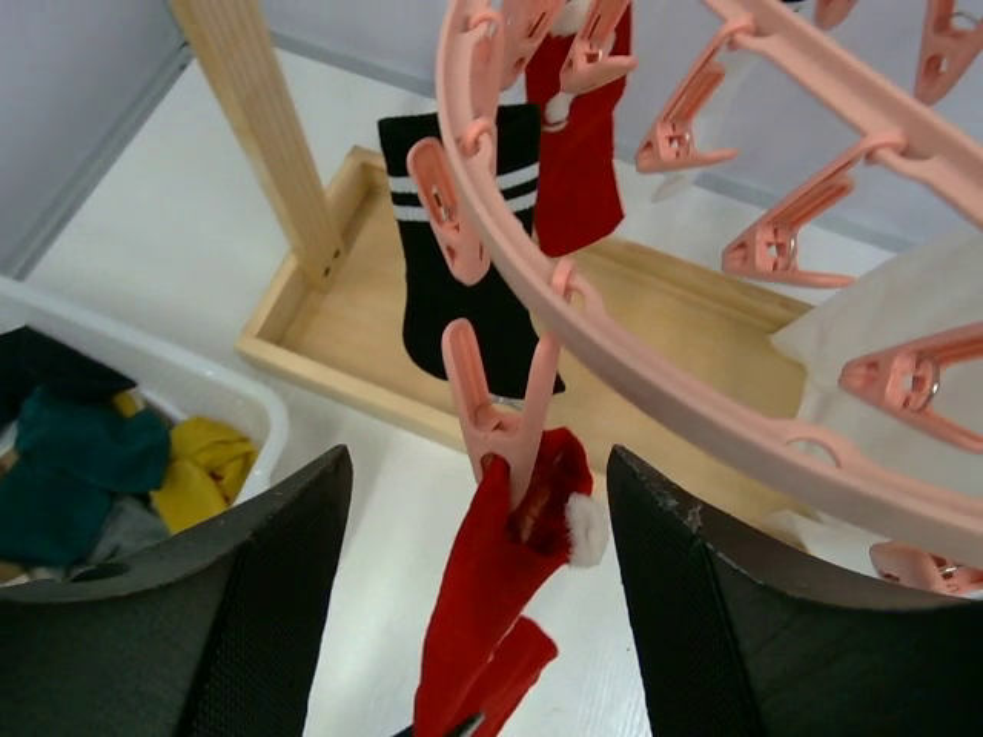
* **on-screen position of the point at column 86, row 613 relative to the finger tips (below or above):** below
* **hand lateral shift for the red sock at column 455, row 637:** 0.9 centimetres to the left
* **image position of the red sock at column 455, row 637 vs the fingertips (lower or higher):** lower
